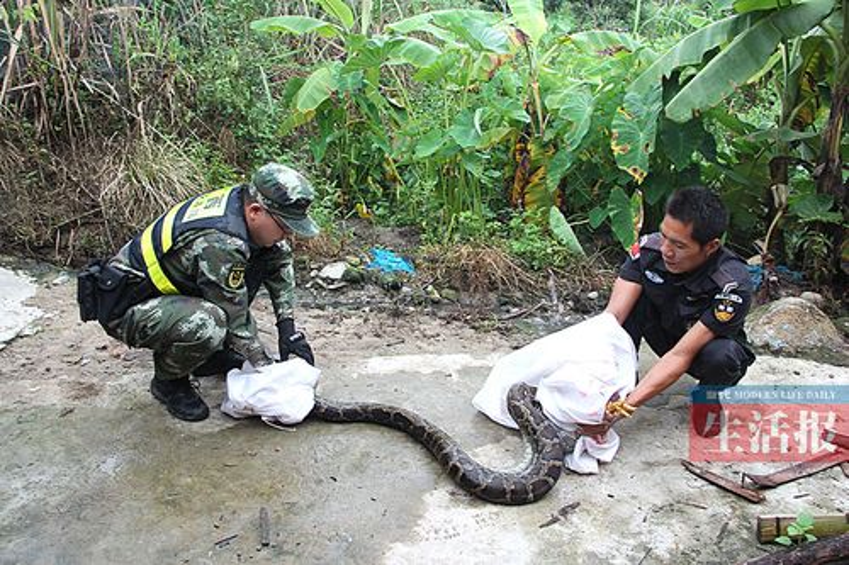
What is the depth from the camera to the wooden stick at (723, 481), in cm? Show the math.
Edge pixels: (681, 464), (764, 500)
Physical size parallel to the image plane ≈ 40.5 cm
Size in the image = sqrt((764 - 681)^2 + (500 - 464)^2) = 90 px
Focal length ≈ 770 px
Depth = focal length * physical size / size in the image = 770 * 40.5 / 90 = 346.5 cm
